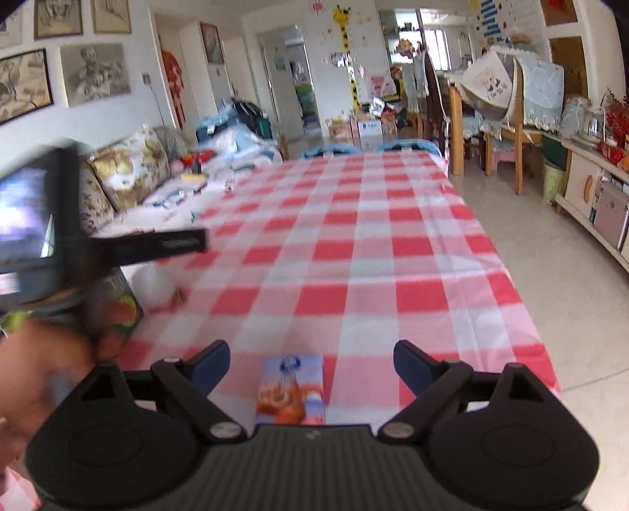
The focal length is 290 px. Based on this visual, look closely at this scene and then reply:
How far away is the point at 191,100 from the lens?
2.199m

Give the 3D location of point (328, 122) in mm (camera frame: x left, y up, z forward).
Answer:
(-190, 2066, 3557)

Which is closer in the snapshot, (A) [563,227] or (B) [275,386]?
(B) [275,386]

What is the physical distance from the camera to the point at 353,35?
9.304 feet

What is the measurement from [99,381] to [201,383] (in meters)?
0.038

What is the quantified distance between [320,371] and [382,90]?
398.8 cm

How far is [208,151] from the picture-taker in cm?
154.9

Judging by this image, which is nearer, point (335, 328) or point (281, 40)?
point (335, 328)

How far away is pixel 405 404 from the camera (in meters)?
0.188

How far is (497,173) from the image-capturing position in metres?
1.685

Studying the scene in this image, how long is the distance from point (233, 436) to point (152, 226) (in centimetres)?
103.3

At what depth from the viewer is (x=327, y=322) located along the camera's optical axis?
27.3 centimetres

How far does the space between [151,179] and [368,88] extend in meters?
3.187

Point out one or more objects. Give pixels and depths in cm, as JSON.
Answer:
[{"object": "flat printed packet", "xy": [292, 389], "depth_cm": 18.9}, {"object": "glossy red-and-white checked tablecloth", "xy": [354, 244], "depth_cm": 38.6}]

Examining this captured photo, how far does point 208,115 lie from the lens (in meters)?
2.345

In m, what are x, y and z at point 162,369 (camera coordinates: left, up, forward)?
(0.047, -0.029, 0.079)

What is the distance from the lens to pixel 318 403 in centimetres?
18.2

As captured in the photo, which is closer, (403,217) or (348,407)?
(348,407)
